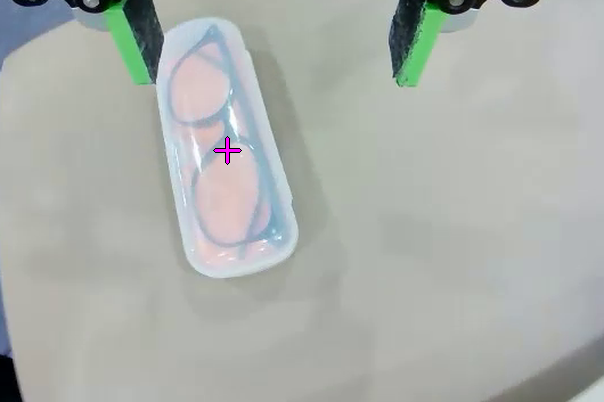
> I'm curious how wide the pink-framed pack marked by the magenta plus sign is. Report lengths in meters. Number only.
0.066
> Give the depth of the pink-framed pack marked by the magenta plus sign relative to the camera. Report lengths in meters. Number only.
0.247
